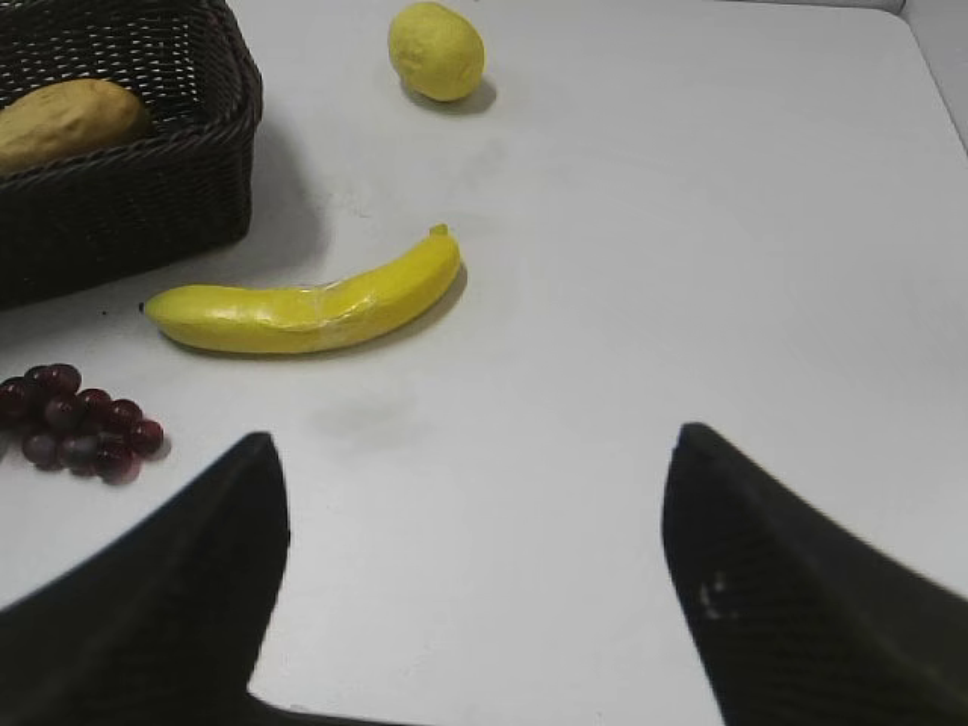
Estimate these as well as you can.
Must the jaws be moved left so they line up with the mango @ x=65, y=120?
yes
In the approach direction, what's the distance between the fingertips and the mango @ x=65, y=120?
376 millimeters
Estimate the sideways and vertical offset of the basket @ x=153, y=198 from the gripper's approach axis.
182 millimeters to the left / 33 millimeters down
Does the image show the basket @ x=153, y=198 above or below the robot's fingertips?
above
